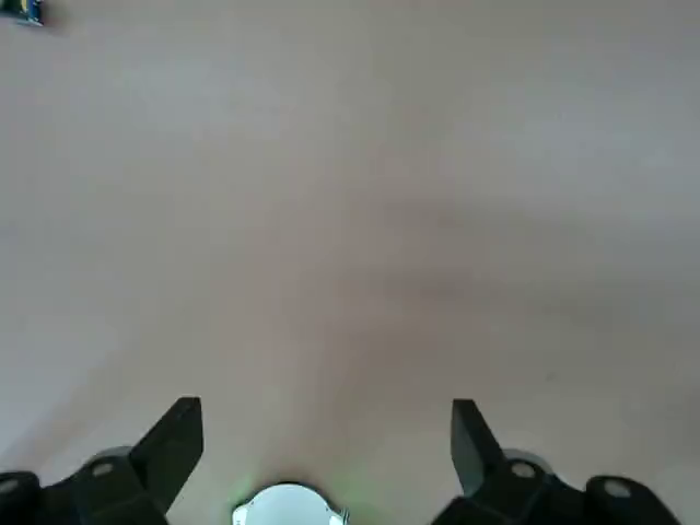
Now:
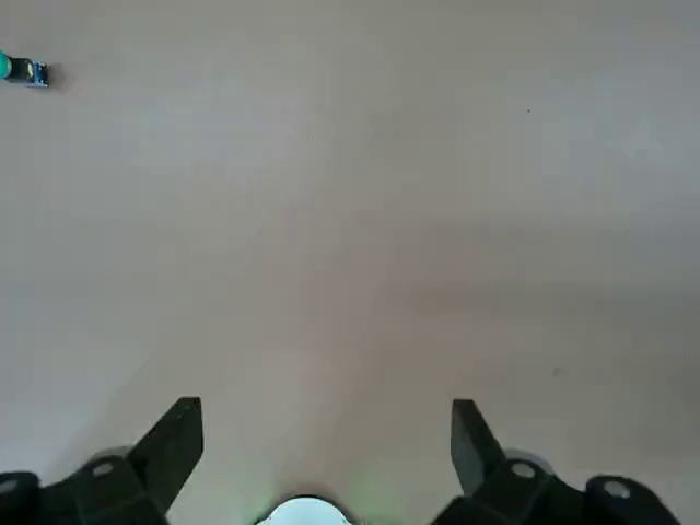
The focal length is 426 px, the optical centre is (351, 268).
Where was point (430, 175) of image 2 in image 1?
[453, 172]
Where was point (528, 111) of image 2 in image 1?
[559, 117]
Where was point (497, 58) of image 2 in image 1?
[536, 58]
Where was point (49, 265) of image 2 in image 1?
[32, 227]
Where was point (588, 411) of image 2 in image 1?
[574, 417]
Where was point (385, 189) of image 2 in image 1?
[406, 182]
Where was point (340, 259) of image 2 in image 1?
[351, 250]
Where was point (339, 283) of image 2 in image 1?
[347, 274]
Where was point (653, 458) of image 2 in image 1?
[626, 464]
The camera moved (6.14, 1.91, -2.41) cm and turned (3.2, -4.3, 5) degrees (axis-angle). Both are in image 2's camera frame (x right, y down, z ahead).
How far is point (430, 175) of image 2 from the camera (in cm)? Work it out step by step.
Same point in image 1: (453, 172)
Lens distortion: small
Without the rotation = (453, 172) rotated by (-3.2, 4.3, -5) degrees = (478, 185)
Shift in x = 478 - 430 = 48 px
Pixels from centre = 478 - 351 = 127 px
Depth = (focal length * move right - pixels from centre * move ahead) / shift = (426 * 6.14 - 127 * (-2.41)) / 48 = (2615.64 - (-306.07)) / 48 = 2921.71 / 48 = 60.9 cm
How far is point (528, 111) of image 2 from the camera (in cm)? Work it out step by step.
Same point in image 1: (559, 117)
Lens distortion: small
Without the rotation = (559, 117) rotated by (-3.2, 4.3, -5) degrees = (582, 119)
Shift in x = 582 - 528 = 54 px
Pixels from centre = 582 - 351 = 231 px
Depth = (focal length * move right - pixels from centre * move ahead) / shift = (426 * 6.14 - 231 * (-2.41)) / 54 = (2615.64 - (-556.71)) / 54 = 3172.35 / 54 = 58.7 cm
